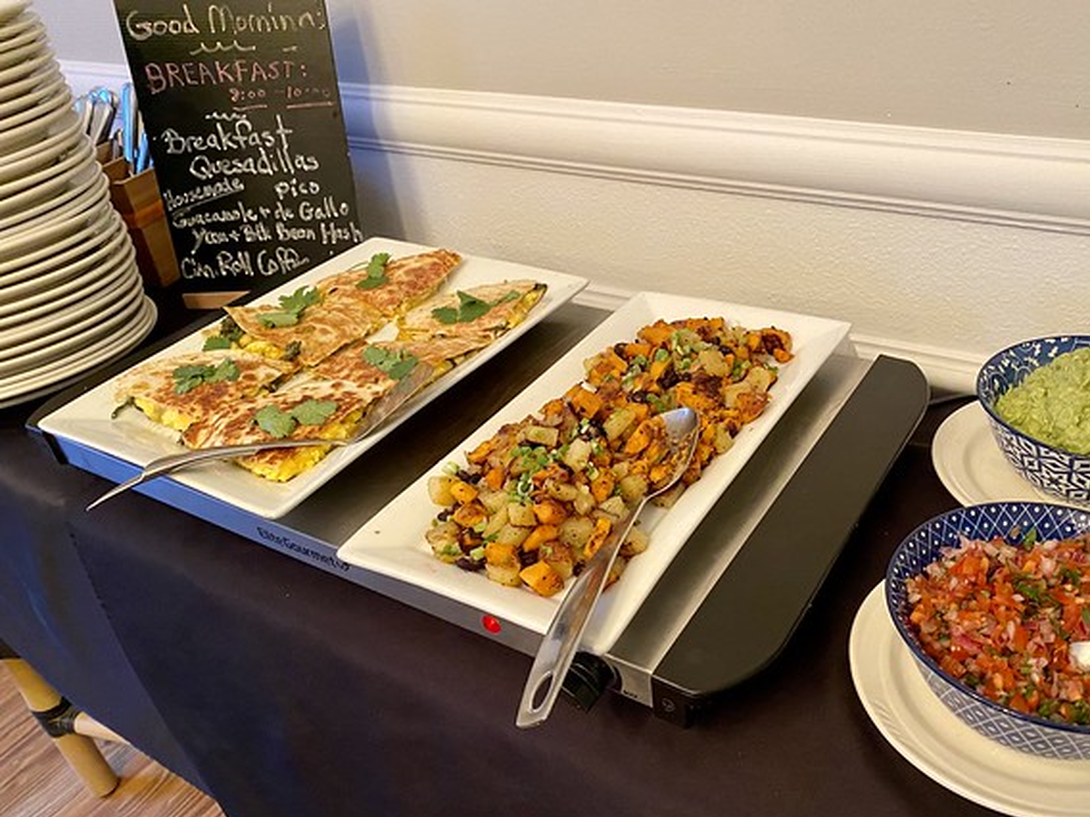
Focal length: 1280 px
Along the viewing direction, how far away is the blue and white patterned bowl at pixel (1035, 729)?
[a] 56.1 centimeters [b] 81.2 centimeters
[a]
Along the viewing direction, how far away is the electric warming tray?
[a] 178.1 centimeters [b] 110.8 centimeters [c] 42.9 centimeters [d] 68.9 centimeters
[d]
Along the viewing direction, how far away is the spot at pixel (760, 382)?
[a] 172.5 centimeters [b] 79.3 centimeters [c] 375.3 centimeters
[b]
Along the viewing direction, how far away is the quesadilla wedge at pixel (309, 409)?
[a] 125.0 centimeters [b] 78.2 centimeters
[b]
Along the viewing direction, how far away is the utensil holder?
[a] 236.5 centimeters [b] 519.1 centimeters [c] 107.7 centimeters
[c]
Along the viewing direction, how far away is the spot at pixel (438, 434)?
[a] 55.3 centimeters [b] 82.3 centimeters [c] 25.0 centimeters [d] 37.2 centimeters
[b]
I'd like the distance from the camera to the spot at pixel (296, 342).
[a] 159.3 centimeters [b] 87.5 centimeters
[b]
